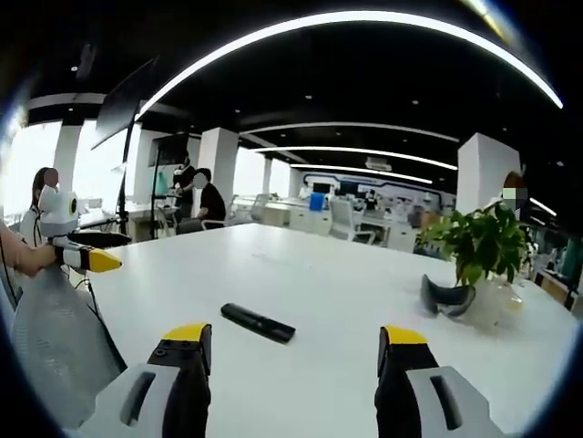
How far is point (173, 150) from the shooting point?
5.206 feet

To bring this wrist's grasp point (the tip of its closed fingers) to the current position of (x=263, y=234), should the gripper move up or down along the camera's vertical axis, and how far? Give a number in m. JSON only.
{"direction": "up", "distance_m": 0.058}

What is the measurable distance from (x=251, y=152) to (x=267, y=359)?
5.23 meters

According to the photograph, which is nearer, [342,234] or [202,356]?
[202,356]

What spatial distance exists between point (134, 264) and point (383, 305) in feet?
2.45

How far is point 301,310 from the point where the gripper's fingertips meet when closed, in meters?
0.29

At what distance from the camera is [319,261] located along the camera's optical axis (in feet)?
2.37

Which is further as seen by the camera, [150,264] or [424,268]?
[424,268]

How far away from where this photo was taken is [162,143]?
1.52m

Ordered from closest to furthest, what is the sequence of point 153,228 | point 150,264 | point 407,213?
point 150,264 < point 153,228 < point 407,213

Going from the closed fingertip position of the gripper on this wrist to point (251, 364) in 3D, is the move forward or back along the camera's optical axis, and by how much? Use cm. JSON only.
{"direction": "forward", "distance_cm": 10.4}

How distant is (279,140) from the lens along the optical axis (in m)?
4.57

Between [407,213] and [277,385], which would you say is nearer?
[277,385]

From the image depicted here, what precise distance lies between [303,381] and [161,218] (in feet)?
7.84

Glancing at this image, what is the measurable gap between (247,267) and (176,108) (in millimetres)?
3710

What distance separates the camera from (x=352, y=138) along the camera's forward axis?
12.333ft

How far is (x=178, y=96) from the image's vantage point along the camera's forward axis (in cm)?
214.2

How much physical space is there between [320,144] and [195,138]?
3.20 metres

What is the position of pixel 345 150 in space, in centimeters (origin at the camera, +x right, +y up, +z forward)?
(131.8, 211.0, 435.4)

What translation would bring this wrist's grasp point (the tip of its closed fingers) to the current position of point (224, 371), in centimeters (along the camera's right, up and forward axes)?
(-10.7, -13.7, 7.9)

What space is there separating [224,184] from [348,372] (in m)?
4.31

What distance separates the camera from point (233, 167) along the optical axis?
409.2cm

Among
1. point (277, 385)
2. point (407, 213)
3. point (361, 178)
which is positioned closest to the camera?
point (277, 385)

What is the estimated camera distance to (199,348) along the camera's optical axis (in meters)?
0.07

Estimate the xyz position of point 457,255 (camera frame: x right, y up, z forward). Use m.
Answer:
(0.454, -0.056, 0.383)

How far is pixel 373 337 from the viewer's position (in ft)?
1.01

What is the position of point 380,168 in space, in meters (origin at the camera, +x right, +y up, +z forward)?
(2.338, 1.772, 4.558)
